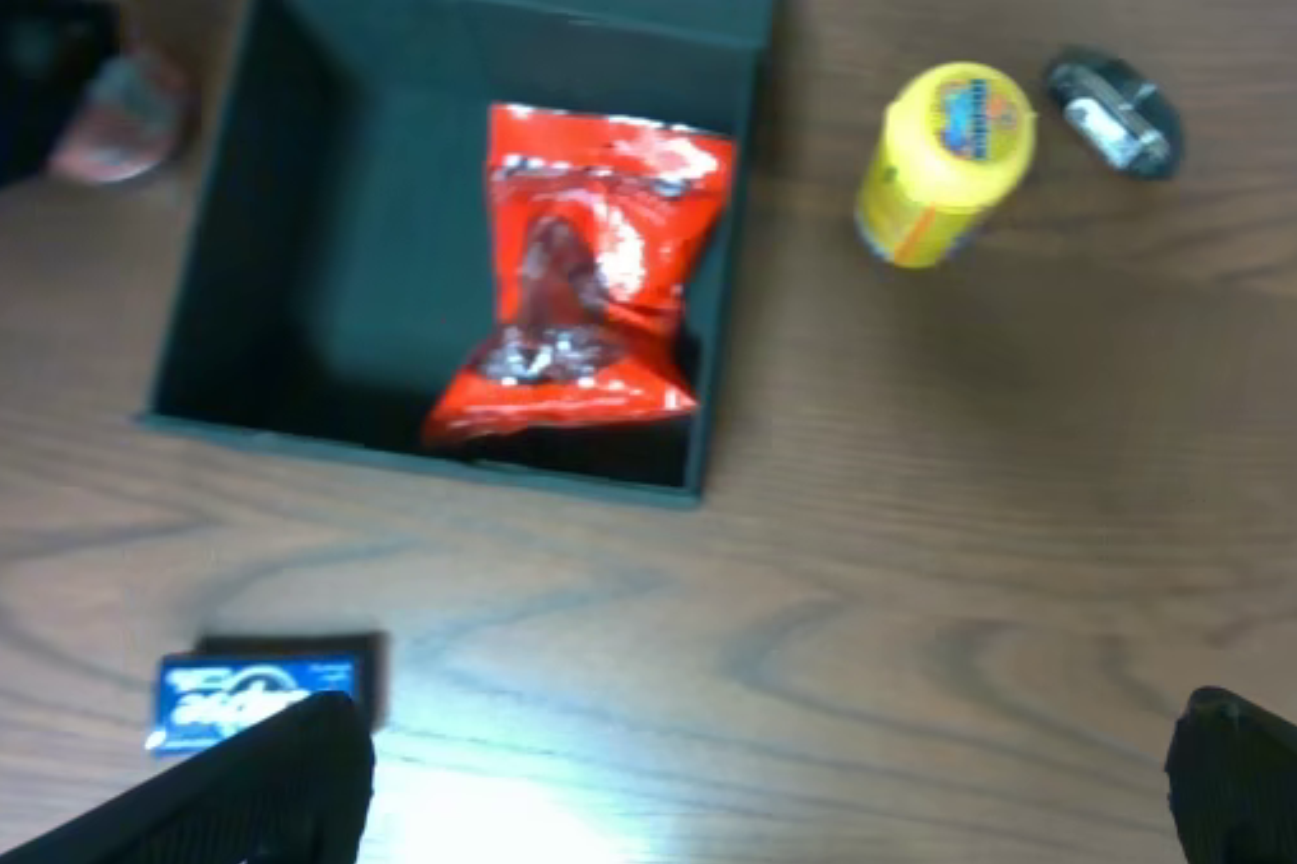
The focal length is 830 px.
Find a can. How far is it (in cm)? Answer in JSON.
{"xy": [951, 164], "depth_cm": 31.1}
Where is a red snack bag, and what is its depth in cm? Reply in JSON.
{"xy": [610, 184], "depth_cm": 35.1}
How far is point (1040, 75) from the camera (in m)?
0.421
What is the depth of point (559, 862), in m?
0.350
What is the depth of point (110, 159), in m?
0.357
